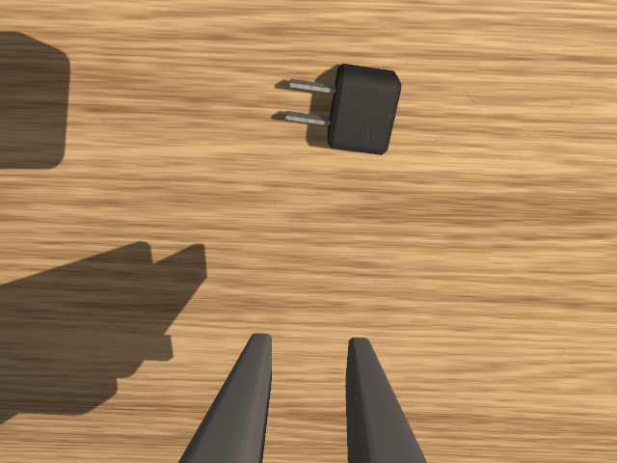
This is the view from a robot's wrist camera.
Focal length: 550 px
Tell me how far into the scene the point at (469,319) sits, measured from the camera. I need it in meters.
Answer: 0.274
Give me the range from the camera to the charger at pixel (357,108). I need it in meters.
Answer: 0.202
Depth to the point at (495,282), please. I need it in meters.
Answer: 0.263
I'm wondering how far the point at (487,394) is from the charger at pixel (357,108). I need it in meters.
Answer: 0.184
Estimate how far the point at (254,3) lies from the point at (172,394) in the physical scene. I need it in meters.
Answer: 0.210
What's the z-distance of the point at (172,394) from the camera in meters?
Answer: 0.304
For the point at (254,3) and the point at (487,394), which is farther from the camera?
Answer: point at (487,394)
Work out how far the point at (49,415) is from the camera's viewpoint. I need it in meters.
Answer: 0.313
